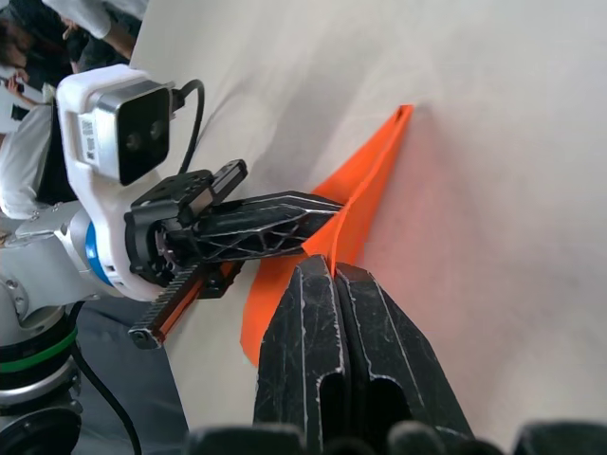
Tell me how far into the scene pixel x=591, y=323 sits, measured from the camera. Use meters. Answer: approximately 0.102 meters
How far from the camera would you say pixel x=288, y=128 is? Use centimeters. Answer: approximately 23.3 centimeters
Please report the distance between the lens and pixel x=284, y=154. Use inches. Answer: approximately 9.2 inches
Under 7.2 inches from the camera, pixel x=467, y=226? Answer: yes
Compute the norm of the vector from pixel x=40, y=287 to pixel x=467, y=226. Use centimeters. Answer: approximately 22.8 centimeters
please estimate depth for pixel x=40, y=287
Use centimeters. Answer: approximately 21.0 centimeters
